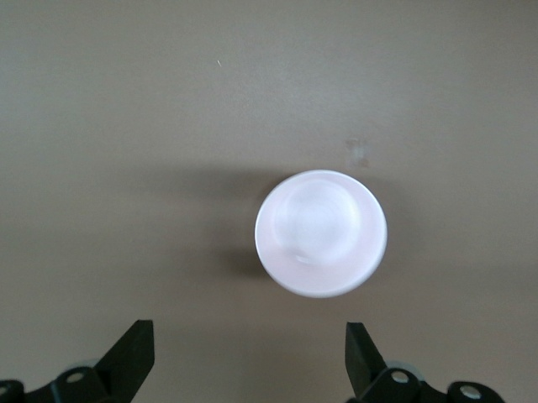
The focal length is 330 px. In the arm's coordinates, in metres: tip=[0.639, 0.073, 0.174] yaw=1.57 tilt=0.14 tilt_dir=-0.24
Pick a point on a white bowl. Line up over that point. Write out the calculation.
White bowl: pixel (320, 222)
Where the gripper would land: (267, 227)
Error right in the image: about 0.056 m
Error up in the image: about 0.001 m
Image right, in the arm's axes = (cos(yaw), sin(yaw)) = (cos(1.57), sin(1.57)) = (0.001, 1.000)
Image up, in the arm's axes = (-sin(yaw), cos(yaw)) = (-1.000, 0.001)
Move = error right * image right + error up * image up = 0.056 * (0.001, 1.000) + 0.001 * (-1.000, 0.001) = (-0.001, 0.056) m
Target = tip + move = (0.639, 0.073) + (-0.001, 0.056) = (0.638, 0.129) m
Length of the move = sqrt((-0.001)^2 + 0.056^2) = 0.056 m
Already lined up (within 0.02 m)? 0.056 >= 0.02, so no
